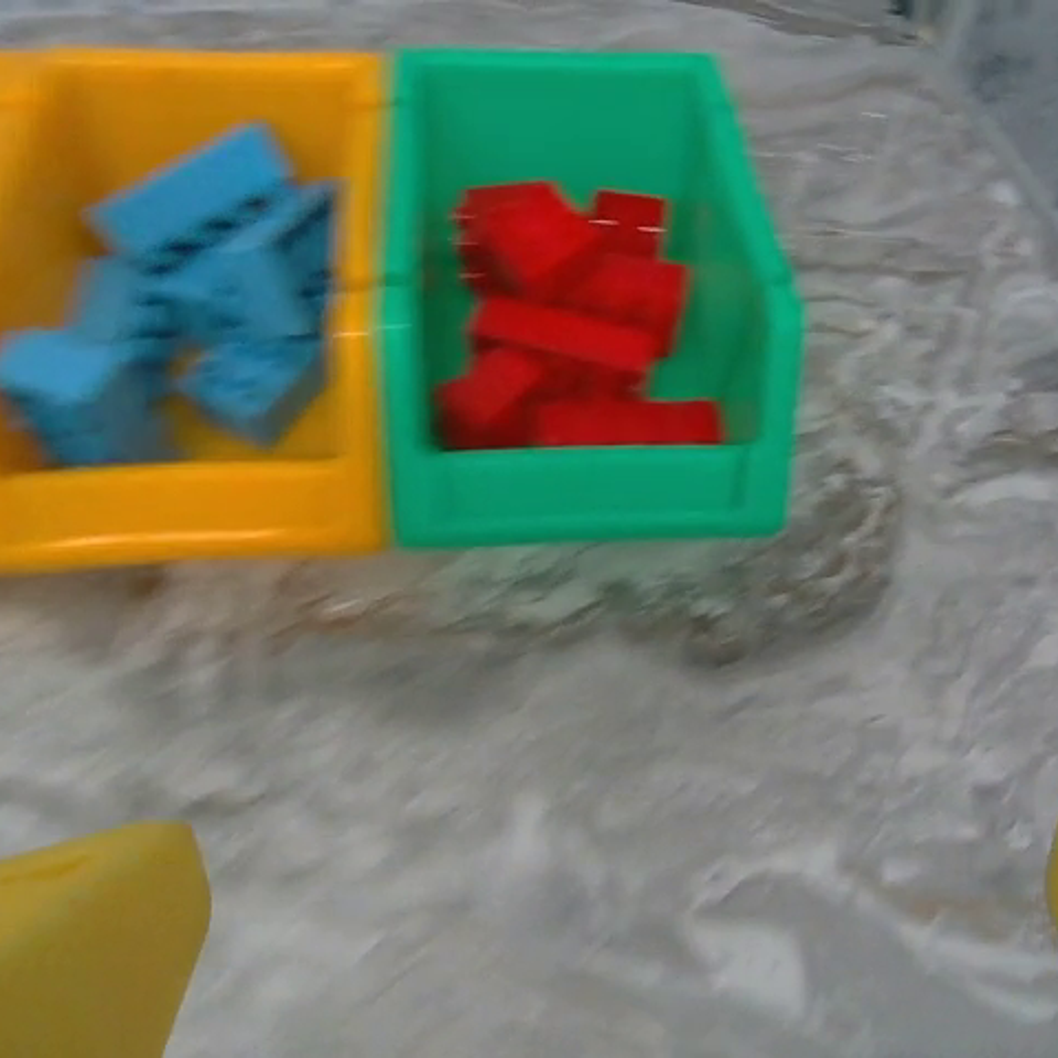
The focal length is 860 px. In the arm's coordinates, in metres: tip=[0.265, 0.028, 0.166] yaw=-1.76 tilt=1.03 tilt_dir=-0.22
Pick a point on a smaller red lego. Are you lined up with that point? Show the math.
Smaller red lego: pixel (486, 406)
Spot straight below the gripper: (597, 995)
Gap right in the picture ≈ -0.037 m
Gap up in the picture ≈ 0.164 m
Picture right, in the arm's axes = (cos(yaw), sin(yaw)) = (cos(-1.76), sin(-1.76)) = (-0.188, -0.982)
Picture up, in the arm's axes = (-sin(yaw), cos(yaw)) = (0.982, -0.188)
Move = gap right * picture right + gap up * picture up = -0.037 * (-0.188, -0.982) + 0.164 * (0.982, -0.188) = (0.168, 0.006) m
Target = tip + move = (0.265, 0.028) + (0.168, 0.006) = (0.433, 0.034) m
Length of the move = sqrt(0.168^2 + 0.006^2) = 0.168 m
Lined up (within 0.02 m)? 0.168 >= 0.02, so no
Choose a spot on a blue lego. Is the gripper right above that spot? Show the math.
Blue lego: pixel (181, 210)
Spot straight below the gripper: (597, 995)
Gap right in the picture ≈ -0.143 m
Gap up in the picture ≈ 0.232 m
Picture right, in the arm's axes = (cos(yaw), sin(yaw)) = (cos(-1.76), sin(-1.76)) = (-0.188, -0.982)
Picture up, in the arm's axes = (-sin(yaw), cos(yaw)) = (0.982, -0.188)
Move = gap right * picture right + gap up * picture up = -0.143 * (-0.188, -0.982) + 0.232 * (0.982, -0.188) = (0.255, 0.097) m
Target = tip + move = (0.265, 0.028) + (0.255, 0.097) = (0.520, 0.125) m
Length of the move = sqrt(0.255^2 + 0.097^2) = 0.273 m
Lined up (within 0.02 m)? 0.273 >= 0.02, so no
